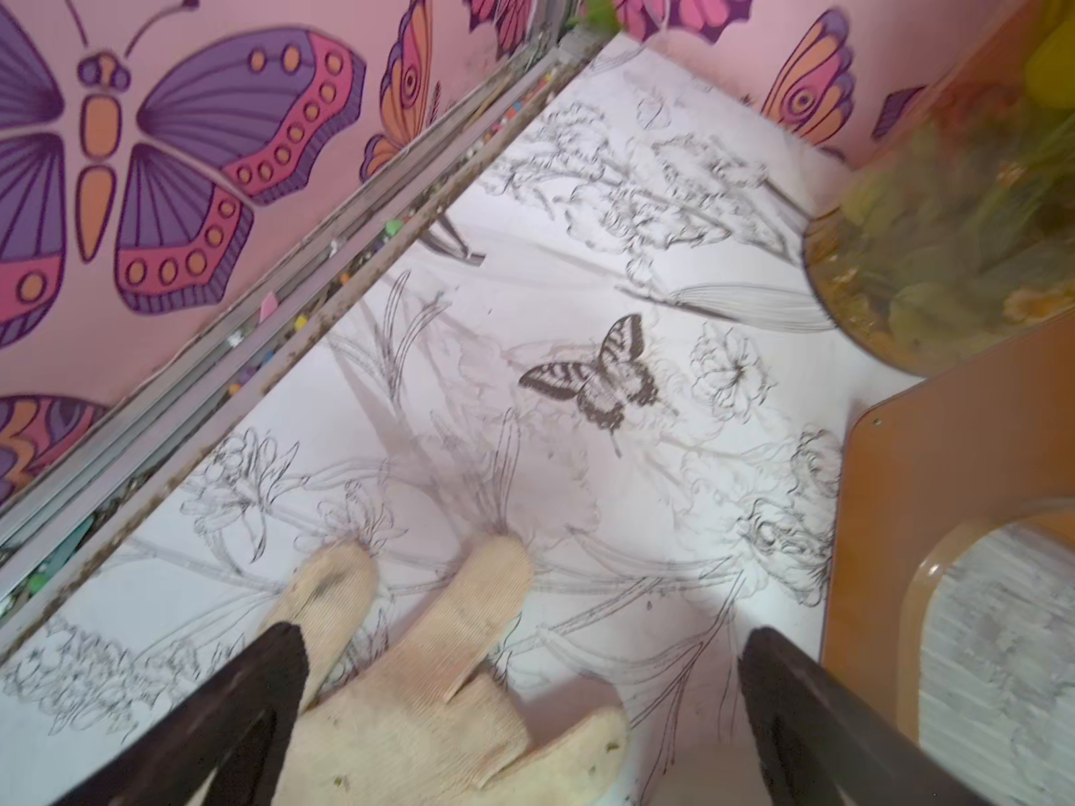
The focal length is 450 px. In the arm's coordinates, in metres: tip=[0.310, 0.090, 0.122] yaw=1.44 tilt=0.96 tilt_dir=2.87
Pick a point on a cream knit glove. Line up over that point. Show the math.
Cream knit glove: pixel (419, 697)
Spot straight below the gripper: (477, 646)
Offset right in the image: about -0.022 m
Offset up in the image: about -0.016 m
Image right, in the arm's axes = (cos(yaw), sin(yaw)) = (cos(1.44), sin(1.44)) = (0.130, 0.991)
Image up, in the arm's axes = (-sin(yaw), cos(yaw)) = (-0.991, 0.130)
Move = offset right * image right + offset up * image up = -0.022 * (0.130, 0.991) + (-0.016) * (-0.991, 0.130) = (0.013, -0.024) m
New position = tip + move = (0.310, 0.090) + (0.013, -0.024) = (0.323, 0.066) m
Distance to move = sqrt(0.013^2 + (-0.024)^2) = 0.027 m
Lined up already (within 0.02 m)? 0.027 >= 0.02, so no
